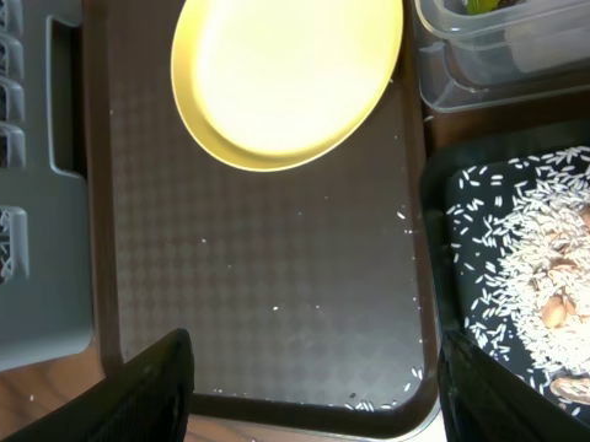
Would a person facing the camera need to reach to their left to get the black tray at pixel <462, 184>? yes
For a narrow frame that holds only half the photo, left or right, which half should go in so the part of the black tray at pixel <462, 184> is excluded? left
